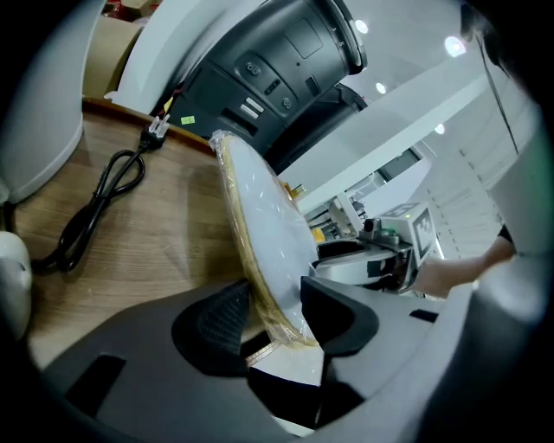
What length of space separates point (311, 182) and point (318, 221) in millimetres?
815

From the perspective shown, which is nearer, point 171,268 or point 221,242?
point 171,268

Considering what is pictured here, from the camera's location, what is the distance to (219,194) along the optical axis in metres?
0.175

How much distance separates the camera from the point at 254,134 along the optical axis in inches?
24.20

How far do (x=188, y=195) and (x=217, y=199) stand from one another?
0.040m

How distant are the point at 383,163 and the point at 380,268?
2.396 feet

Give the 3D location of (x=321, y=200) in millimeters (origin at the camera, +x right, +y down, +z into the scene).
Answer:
(269, -103, 734)

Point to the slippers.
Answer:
(259, 216)

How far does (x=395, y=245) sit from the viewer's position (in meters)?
0.124

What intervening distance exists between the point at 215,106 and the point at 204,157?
1.545ft

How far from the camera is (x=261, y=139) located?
0.666 metres

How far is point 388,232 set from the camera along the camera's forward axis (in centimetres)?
14.2

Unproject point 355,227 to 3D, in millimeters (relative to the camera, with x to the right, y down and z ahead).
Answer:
(443, 51, 658)

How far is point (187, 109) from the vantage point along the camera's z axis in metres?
0.391

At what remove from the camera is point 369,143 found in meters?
0.472

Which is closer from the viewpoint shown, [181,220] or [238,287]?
[238,287]

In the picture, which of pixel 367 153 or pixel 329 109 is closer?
pixel 367 153

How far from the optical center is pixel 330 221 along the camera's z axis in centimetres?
114.5
